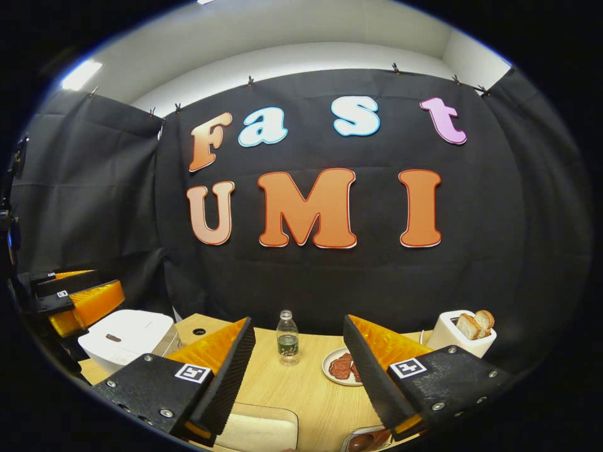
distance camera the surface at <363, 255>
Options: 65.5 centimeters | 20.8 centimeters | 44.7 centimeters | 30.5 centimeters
65.5 centimeters
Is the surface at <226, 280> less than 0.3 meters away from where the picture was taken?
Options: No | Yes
No
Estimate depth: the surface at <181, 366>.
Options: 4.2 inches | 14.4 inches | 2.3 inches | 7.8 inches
2.3 inches
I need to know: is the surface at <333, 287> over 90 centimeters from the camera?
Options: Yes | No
No
